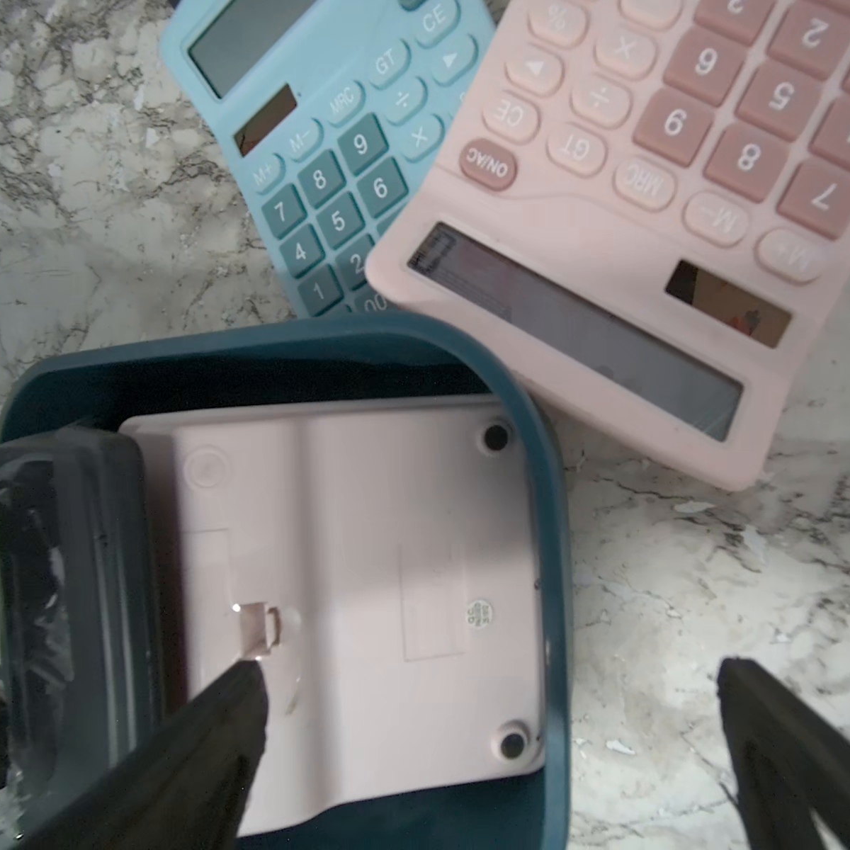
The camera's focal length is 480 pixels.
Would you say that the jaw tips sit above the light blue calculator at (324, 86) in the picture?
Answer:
Nope.
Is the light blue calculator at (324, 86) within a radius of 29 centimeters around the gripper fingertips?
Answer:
Yep.
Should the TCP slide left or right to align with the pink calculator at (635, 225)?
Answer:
Right.
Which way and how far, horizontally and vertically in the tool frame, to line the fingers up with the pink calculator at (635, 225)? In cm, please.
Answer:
4.2 centimeters to the right; 7.4 centimeters up.
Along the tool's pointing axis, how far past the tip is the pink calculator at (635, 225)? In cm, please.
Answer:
8.1 centimeters.
